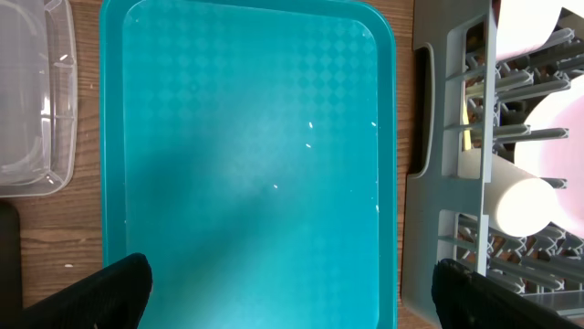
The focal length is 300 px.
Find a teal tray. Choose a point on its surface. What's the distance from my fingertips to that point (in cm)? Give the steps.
Where the fingertips would meet: at (289, 270), depth ≈ 9.5 cm
Teal tray: at (250, 167), depth ≈ 31.2 cm
Ahead = object depth - fingertip depth = 31.2 - 9.5 = 21.7 cm
Right of the fingertips ≈ -4.3 cm
Down from the fingertips ≈ -3.1 cm
Straight-line distance = √(ahead² + right² + down²) = √(21.7² + (-4.3)² + (-3.1)²) = 22.3 cm
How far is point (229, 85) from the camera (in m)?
0.306
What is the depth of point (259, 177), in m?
0.315
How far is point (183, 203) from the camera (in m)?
0.296
